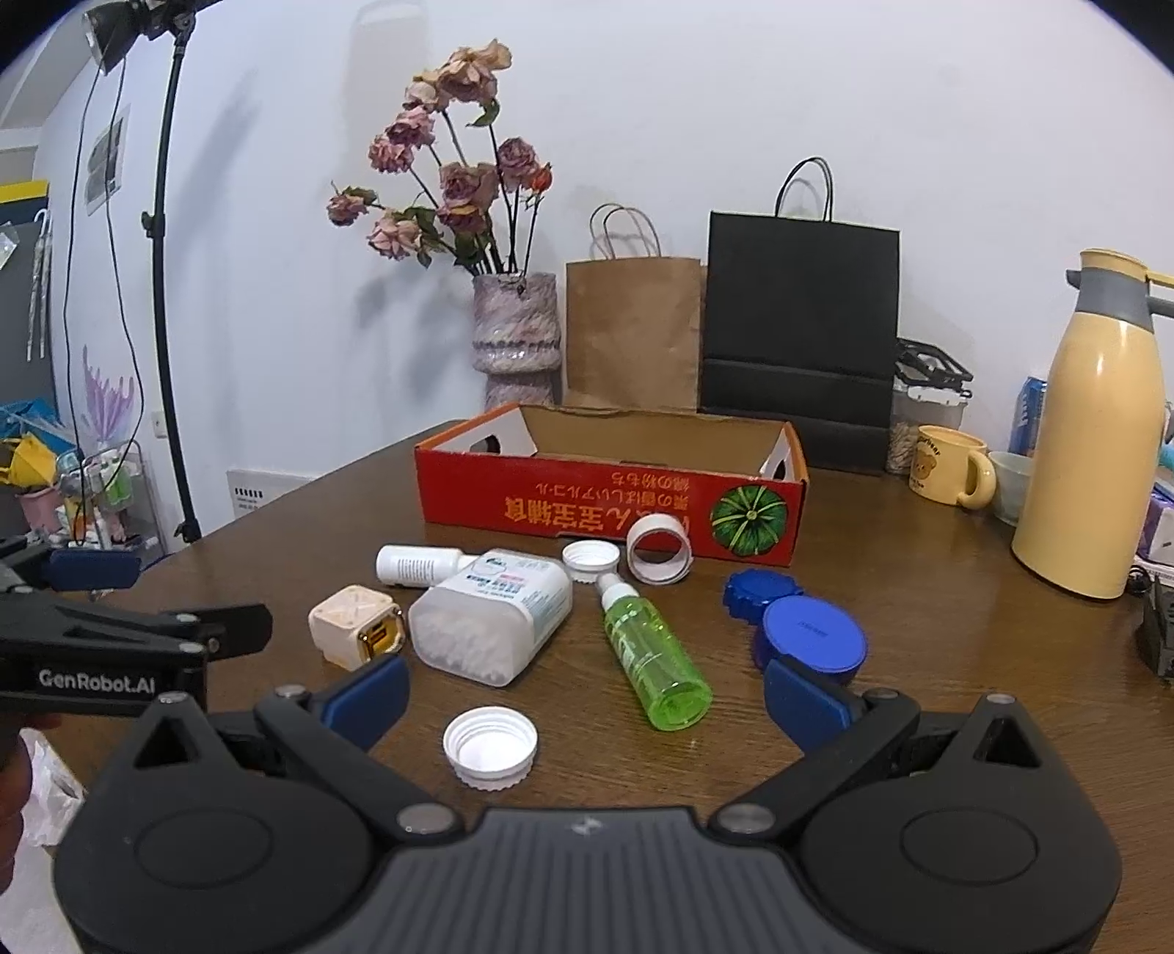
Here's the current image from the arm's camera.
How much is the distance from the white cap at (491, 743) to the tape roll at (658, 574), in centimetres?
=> About 19.9 centimetres
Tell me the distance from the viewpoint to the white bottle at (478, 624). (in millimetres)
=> About 282 millimetres
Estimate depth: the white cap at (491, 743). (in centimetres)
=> About 23.0 centimetres
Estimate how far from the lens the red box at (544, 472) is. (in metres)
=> About 0.437 metres
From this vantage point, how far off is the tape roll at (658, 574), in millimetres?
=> About 393 millimetres
